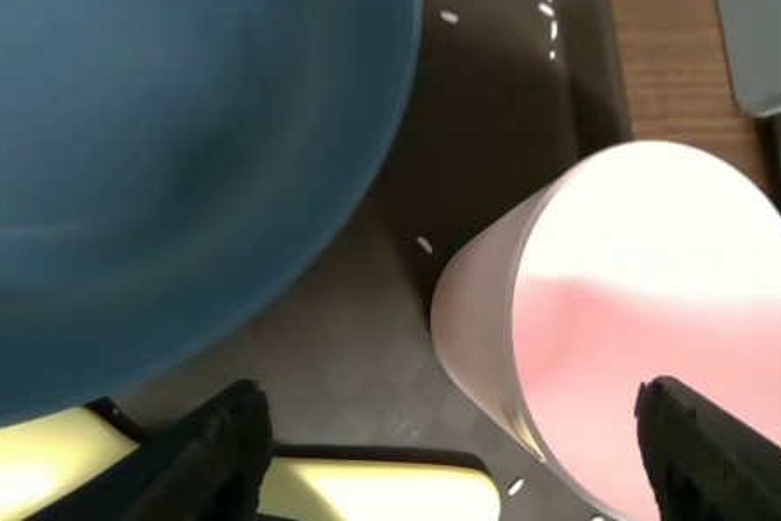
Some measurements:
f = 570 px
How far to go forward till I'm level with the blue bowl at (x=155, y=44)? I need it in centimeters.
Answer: about 10.2 centimeters
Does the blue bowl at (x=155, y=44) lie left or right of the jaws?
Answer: left
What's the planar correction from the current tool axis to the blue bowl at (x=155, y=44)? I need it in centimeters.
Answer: left 8.8 centimeters; up 4.3 centimeters
